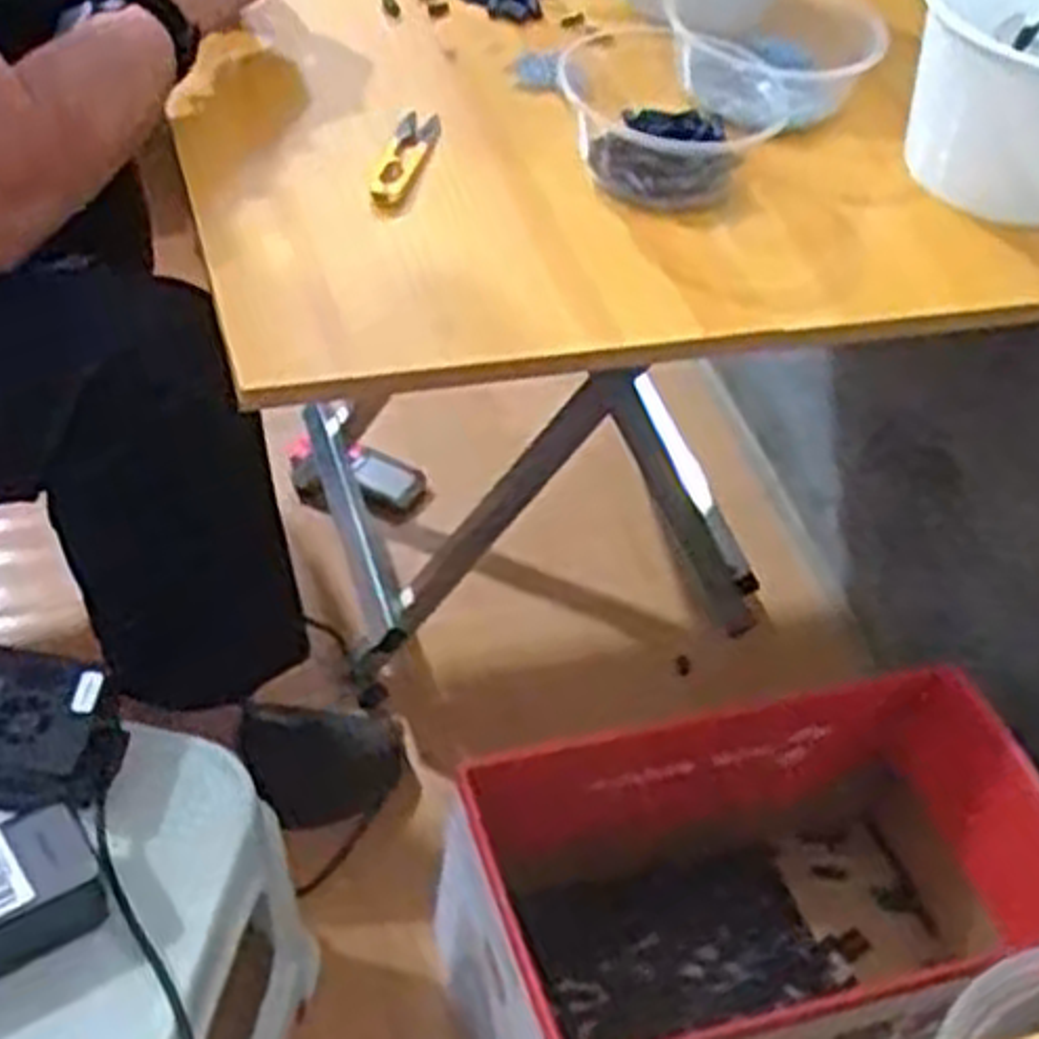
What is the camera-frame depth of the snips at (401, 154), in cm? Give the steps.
Edge pixels: (429, 114), (384, 209)
Real size across the line of sight ≈ 6.3 cm
Size in the image = √((429 - 384)² + (209 - 114)²) = 105 px
Focal length ≈ 1410 px
Distance from the camera = focal length × real size / size in the image = 1410 × 6.3 / 105 = 84.6 cm
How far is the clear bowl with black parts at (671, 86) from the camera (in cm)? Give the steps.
Edge pixels: (563, 96), (787, 96)
Real size across the line of sight ≈ 14.1 cm
Size in the image = 787 - 563 = 224 px
Distance from the camera = focal length × real size / size in the image = 1410 × 14.1 / 224 = 88.8 cm
